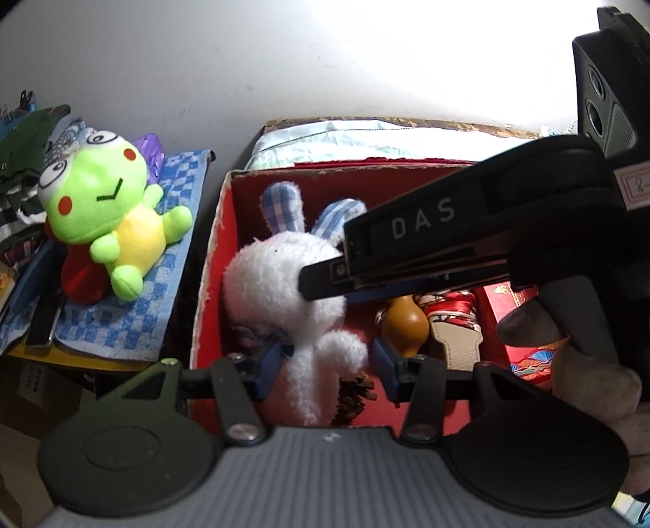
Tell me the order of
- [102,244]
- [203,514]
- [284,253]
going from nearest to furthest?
[203,514], [284,253], [102,244]

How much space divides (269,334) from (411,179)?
159mm

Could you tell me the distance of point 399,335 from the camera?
0.23m

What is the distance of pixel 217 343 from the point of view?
15.5cm

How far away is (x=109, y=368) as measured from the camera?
0.26 m

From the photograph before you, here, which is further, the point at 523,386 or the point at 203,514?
the point at 523,386

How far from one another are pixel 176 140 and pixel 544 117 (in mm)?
893

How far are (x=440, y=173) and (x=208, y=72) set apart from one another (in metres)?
0.51

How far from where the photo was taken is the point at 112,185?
0.814 ft

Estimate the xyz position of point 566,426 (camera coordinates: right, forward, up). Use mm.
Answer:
(57, 50, -39)

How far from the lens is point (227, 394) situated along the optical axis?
76 millimetres

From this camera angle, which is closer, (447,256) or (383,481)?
(383,481)

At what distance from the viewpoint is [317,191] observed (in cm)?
22.6

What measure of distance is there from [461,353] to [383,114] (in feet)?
1.74

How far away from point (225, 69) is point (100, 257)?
1.412 feet

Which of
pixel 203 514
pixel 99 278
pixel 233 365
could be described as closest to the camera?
pixel 203 514

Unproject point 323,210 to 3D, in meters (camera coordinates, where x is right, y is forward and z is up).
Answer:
(-0.009, 0.238, 0.048)

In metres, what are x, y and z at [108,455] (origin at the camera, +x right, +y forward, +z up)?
(-0.047, 0.040, -0.039)

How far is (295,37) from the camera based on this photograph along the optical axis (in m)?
0.43

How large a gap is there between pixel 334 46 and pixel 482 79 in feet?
1.06

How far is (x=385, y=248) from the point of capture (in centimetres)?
8.7

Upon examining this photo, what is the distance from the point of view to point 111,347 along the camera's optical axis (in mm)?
271

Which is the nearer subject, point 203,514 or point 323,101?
point 203,514
